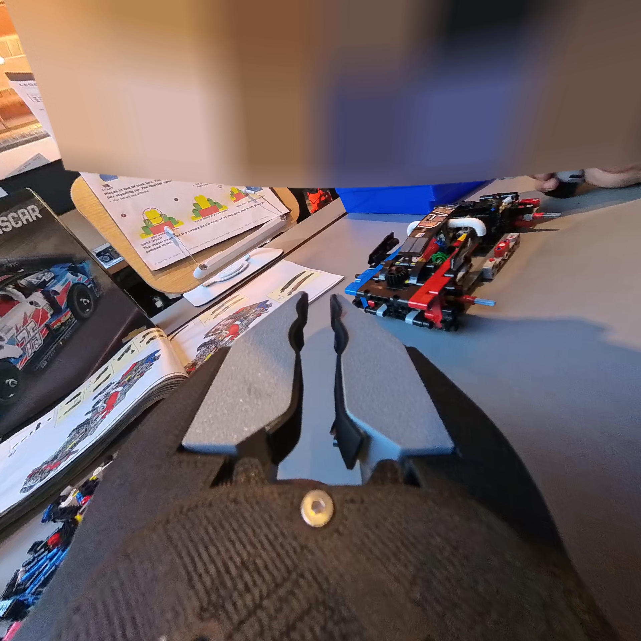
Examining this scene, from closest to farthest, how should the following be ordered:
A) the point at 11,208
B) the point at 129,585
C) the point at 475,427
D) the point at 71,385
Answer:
the point at 129,585 → the point at 475,427 → the point at 11,208 → the point at 71,385

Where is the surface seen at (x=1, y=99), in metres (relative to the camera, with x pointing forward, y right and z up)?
(4.482, -5.316, 3.675)

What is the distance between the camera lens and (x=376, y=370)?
85 mm

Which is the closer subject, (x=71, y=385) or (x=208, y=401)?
(x=208, y=401)

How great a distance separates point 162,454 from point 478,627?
0.212 ft

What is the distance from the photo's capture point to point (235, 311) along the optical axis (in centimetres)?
43.6

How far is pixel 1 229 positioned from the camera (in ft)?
1.17

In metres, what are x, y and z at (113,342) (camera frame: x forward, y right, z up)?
(0.460, -0.353, -0.037)

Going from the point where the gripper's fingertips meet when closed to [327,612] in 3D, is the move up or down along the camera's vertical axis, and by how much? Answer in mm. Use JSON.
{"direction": "down", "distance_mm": 57}

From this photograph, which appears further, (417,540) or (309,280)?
(309,280)

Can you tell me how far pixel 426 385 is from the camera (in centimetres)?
8.0

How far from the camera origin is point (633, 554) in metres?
0.10

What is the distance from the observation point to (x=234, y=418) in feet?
0.23

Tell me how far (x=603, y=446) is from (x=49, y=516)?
39.8 cm

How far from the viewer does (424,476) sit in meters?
0.06

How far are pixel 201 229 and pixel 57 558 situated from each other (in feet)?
1.43

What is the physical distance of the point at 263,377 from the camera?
8.2 centimetres

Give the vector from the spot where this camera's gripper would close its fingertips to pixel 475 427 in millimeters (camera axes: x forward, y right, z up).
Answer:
(-84, 40, -42)

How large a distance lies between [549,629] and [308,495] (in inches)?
1.51

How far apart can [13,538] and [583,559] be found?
1.326ft

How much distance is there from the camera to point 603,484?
124mm

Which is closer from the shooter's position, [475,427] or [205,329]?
[475,427]

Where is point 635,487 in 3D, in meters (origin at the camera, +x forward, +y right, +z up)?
(0.119, 0.140, -0.074)

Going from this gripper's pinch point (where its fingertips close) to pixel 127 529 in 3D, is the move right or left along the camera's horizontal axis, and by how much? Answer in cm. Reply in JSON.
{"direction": "left", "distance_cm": 3.6}

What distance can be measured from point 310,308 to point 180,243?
0.875 ft

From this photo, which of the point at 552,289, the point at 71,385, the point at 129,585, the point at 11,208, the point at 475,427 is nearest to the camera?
the point at 129,585

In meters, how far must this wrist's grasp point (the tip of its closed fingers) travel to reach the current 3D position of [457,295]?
0.14
